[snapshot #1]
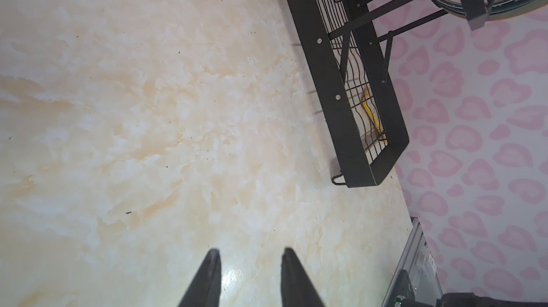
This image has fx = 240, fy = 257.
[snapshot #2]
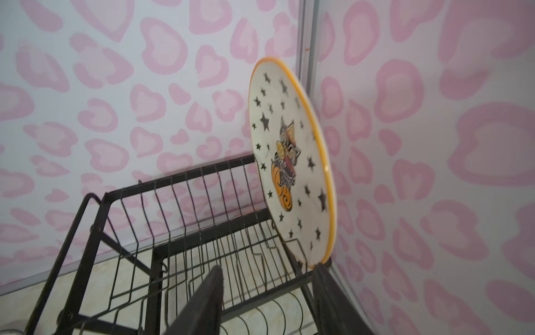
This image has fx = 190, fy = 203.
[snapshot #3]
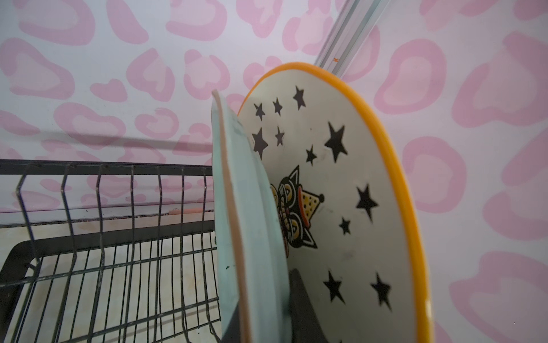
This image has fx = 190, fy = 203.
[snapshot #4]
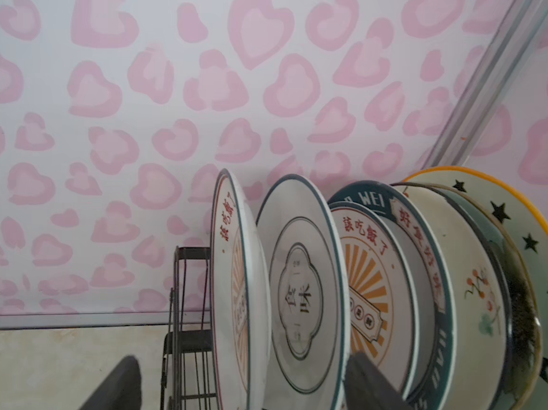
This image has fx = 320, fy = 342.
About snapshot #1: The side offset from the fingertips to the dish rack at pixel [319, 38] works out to 12.4 cm right.
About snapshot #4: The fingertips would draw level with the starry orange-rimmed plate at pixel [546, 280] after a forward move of 10.5 cm.
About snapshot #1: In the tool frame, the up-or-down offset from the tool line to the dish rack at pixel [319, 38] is 3.6 cm up.
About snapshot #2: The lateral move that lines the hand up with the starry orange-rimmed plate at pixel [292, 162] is 3.3 cm right.
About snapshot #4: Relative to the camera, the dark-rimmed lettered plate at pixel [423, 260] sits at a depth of 23.1 cm.
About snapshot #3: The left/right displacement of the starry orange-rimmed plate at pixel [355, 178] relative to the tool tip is 3.7 cm right.
